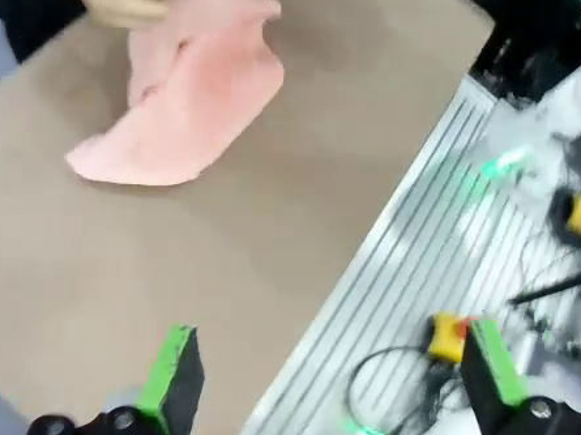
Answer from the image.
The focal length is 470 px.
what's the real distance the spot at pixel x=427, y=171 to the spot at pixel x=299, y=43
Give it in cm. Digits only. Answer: 38.5
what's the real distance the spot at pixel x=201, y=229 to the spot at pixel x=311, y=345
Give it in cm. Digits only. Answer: 28.9
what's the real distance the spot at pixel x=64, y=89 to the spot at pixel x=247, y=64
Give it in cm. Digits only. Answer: 30.3
